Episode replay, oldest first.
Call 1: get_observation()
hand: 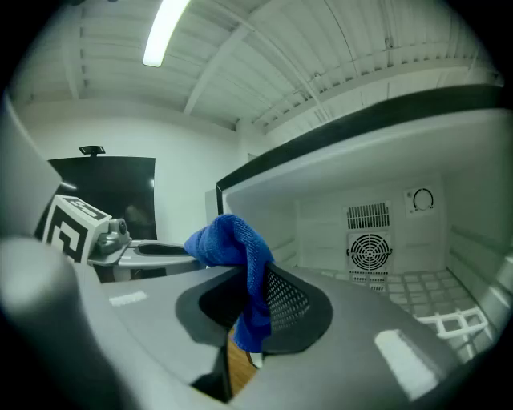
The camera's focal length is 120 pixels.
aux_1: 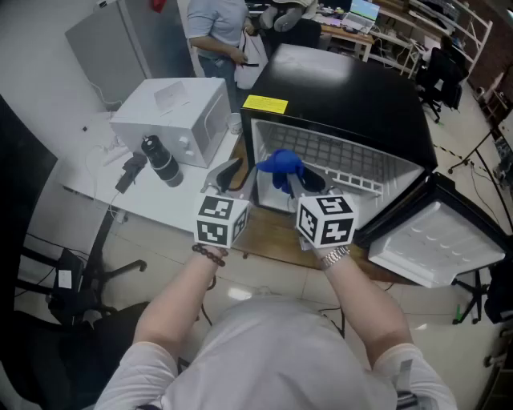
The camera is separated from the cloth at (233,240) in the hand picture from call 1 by 3 inches.
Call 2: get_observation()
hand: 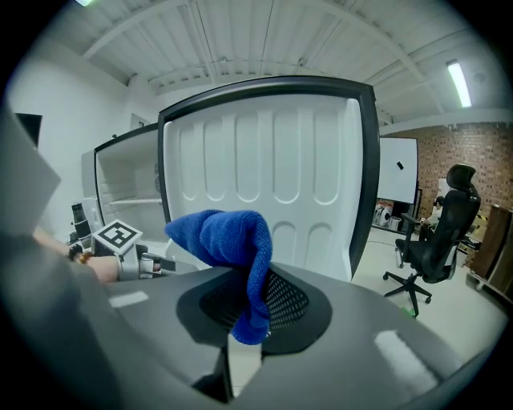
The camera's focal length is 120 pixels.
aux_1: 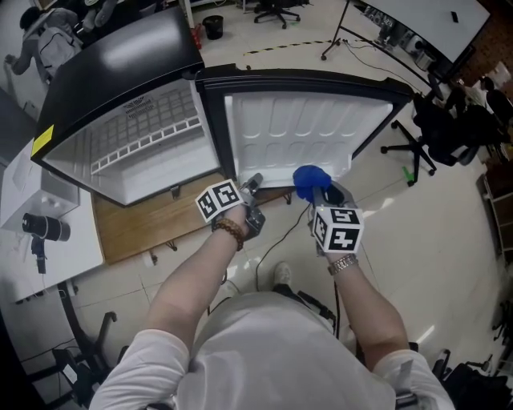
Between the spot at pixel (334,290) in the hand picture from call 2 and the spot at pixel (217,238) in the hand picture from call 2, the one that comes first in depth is the spot at pixel (334,290) in the hand picture from call 2.
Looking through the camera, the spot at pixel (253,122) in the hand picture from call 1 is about 84 inches away.
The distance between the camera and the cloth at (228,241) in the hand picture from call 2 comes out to 3 inches.
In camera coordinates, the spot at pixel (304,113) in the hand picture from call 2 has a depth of 6 inches.
